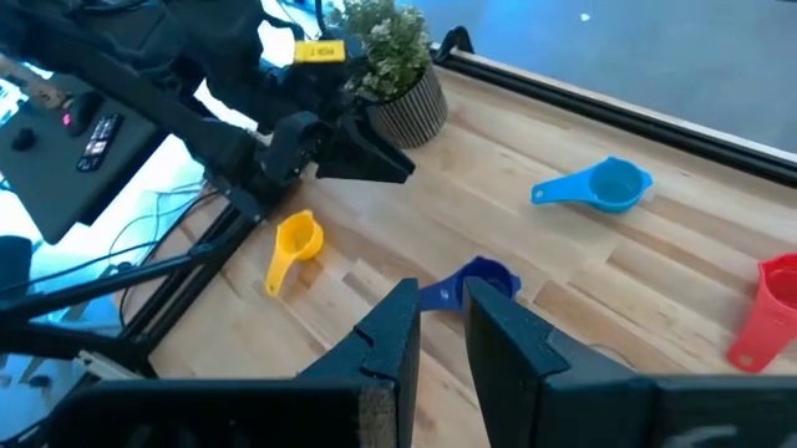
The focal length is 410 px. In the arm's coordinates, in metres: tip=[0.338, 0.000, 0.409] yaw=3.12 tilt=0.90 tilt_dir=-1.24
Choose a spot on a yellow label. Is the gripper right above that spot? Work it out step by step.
Yellow label: pixel (314, 50)
Spot straight below the gripper: (562, 397)
Error right in the picture ≈ -0.130 m
Error up in the picture ≈ 0.246 m
Picture right, in the arm's axes = (cos(yaw), sin(yaw)) = (cos(3.12), sin(3.12)) = (-1.000, 0.022)
Picture up, in the arm's axes = (-sin(yaw), cos(yaw)) = (-0.022, -1.000)
Move = error right × picture right + error up × picture up = -0.130 × (-1.000, 0.022) + 0.246 × (-0.022, -1.000) = (0.125, -0.249) m
Goal = tip + move = (0.338, 0.000) + (0.125, -0.249) = (0.463, -0.249) m
Length of the move = √(0.125² + (-0.249)²) = 0.279 m
Lined up (within 0.02 m)? 0.279 ≥ 0.02, so no
